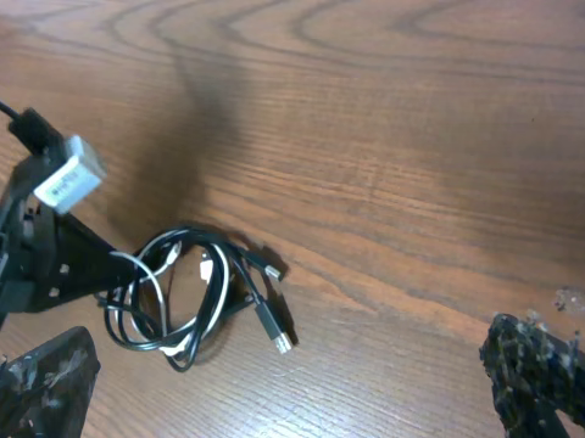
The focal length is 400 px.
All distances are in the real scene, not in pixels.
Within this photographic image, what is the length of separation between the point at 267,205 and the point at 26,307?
0.625 ft

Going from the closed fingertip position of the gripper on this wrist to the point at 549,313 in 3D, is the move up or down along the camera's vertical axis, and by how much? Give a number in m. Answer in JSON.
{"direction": "down", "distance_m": 0.022}

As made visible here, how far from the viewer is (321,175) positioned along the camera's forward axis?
328mm

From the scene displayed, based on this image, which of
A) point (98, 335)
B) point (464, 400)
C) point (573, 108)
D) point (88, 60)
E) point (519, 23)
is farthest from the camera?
point (88, 60)

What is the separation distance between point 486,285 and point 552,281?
0.04 metres

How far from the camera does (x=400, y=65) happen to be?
334 mm

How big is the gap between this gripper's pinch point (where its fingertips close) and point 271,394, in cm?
21.2

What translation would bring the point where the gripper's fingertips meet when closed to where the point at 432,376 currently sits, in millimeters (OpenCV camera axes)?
(92, 65, 158)

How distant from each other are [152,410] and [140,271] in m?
0.11

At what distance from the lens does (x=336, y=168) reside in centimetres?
32.5

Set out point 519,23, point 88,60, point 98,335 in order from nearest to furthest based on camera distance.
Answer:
point 519,23 → point 98,335 → point 88,60

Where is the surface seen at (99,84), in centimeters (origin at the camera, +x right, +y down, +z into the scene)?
(-24.1, -16.8, 48.3)

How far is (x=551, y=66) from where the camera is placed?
0.29 meters

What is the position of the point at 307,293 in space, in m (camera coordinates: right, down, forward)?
(0.011, 0.056, 0.299)

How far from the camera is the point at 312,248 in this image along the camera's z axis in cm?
31.0

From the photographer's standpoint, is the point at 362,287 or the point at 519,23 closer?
the point at 362,287

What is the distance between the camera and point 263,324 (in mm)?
291

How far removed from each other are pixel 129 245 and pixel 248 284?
0.498 ft

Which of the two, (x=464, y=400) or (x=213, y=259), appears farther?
(x=213, y=259)

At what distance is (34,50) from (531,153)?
0.66 metres

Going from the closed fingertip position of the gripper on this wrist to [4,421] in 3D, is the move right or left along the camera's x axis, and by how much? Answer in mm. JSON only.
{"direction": "left", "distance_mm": 45}

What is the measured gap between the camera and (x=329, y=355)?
27.9 cm

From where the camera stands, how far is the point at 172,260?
34.9 centimetres

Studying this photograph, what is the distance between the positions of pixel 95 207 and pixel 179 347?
0.20 metres

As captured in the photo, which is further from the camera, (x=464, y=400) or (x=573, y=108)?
(x=573, y=108)

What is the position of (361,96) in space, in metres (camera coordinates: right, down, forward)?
(0.058, -0.104, 0.338)

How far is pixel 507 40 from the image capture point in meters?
0.31
